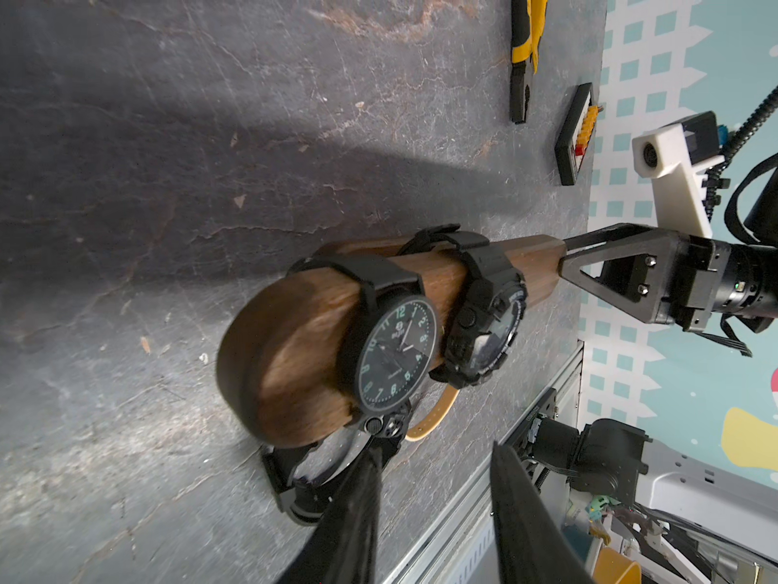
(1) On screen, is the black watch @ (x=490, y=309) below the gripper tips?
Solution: No.
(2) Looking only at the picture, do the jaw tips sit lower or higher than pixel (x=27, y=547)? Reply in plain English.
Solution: In the picture, the jaw tips appear higher than pixel (x=27, y=547).
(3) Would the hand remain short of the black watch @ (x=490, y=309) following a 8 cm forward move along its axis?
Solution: no
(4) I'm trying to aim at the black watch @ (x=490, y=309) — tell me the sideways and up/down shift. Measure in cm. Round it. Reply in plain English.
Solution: To center the black watch @ (x=490, y=309) on the tool axis, the gripper moves 2 cm right and 2 cm up.
